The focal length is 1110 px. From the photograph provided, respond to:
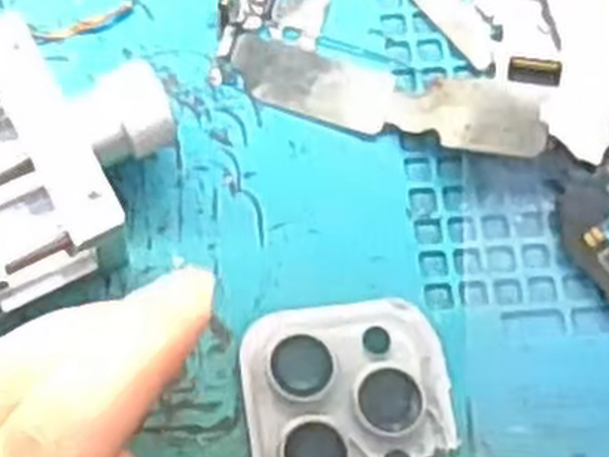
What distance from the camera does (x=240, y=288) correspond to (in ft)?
0.865

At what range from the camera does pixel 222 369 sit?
257 mm

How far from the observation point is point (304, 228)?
27.1 centimetres

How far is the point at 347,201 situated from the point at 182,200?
0.131 feet

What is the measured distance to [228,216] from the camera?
0.270 meters

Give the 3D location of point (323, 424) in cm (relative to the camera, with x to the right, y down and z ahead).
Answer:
(0.4, 4.3, 25.0)

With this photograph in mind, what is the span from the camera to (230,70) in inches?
11.05

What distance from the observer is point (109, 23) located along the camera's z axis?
28.1 cm

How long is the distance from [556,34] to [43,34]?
0.416ft

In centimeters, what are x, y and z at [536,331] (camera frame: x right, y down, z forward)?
(5.2, 2.3, 27.0)

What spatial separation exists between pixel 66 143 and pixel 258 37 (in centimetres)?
6.8

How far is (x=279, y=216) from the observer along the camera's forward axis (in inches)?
10.66

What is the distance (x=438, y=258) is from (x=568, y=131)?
43mm

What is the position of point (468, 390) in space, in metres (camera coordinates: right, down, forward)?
(0.036, 0.037, 0.263)

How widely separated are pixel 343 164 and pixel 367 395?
5.8cm

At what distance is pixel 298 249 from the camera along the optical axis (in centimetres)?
26.9

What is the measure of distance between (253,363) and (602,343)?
0.080 meters

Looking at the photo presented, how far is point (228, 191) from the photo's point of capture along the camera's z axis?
271 millimetres
